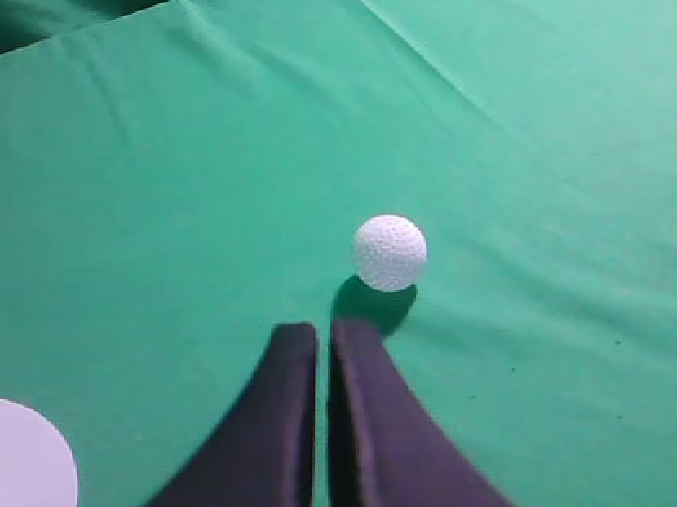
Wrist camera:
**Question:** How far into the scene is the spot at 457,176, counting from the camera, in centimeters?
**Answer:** I'd estimate 49.9 cm.

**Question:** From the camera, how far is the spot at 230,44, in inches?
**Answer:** I'd estimate 24.9 in.

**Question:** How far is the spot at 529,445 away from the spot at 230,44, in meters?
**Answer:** Just about 0.403 m.

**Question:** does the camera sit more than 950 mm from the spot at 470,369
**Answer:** no

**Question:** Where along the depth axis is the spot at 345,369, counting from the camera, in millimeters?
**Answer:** The spot at 345,369 sits about 102 mm away.

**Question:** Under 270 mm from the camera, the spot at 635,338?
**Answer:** no

